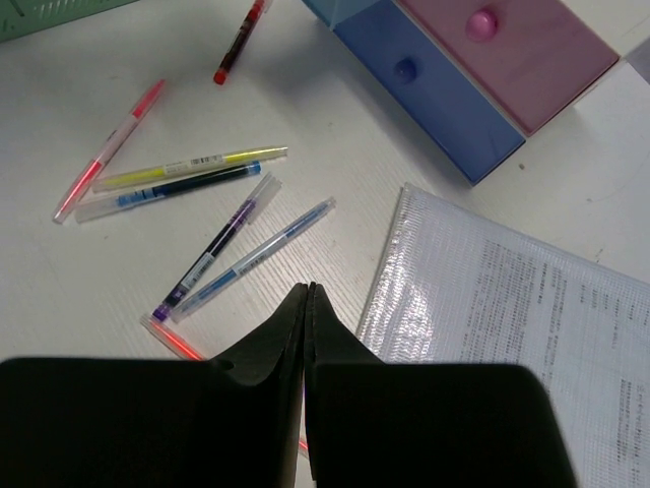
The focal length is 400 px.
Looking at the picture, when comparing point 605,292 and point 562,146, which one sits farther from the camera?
point 562,146

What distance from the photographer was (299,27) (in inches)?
15.20

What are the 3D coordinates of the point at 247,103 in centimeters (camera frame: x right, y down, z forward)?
(-6.9, -12.9, 35.0)

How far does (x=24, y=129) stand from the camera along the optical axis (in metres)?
0.31

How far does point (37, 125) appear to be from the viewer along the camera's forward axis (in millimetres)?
312

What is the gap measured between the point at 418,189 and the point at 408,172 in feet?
0.07

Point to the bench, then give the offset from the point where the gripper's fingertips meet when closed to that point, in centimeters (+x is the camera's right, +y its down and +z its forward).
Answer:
(61, 290), offset (-17.9, 1.2, 12.7)

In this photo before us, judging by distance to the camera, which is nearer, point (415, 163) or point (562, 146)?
point (415, 163)

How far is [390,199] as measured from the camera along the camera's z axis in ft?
1.13

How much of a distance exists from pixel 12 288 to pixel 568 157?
48.8 cm

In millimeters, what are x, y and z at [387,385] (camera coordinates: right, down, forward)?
(5, 11, 33)

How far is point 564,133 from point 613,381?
239mm

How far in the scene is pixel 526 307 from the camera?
33.0 centimetres

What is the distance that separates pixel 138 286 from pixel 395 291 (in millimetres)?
193

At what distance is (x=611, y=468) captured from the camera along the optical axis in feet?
0.98

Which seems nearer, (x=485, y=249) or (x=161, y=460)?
(x=161, y=460)

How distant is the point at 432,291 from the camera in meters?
0.32

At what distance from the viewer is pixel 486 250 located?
1.117ft
